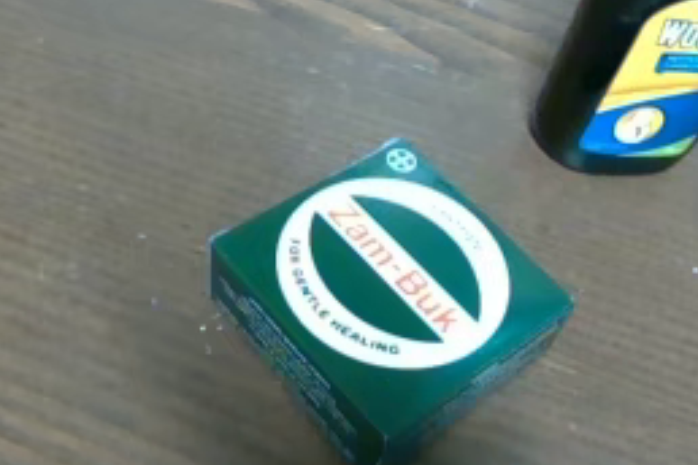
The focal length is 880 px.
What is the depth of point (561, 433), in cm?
22.2
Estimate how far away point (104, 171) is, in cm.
24.7
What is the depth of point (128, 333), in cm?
22.2
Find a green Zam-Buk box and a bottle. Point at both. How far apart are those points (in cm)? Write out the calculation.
Green Zam-Buk box: at (396, 306), depth ≈ 20.4 cm
Bottle: at (677, 14), depth ≈ 22.2 cm
Difference in the image plane ≈ 10.5 cm
Depth difference = 22.2 - 20.4 = 1.8 cm
Distance = sqrt(difference in the image plane^2 + depth difference^2) = sqrt(10.5^2 + 1.8^2) = 10.7 cm
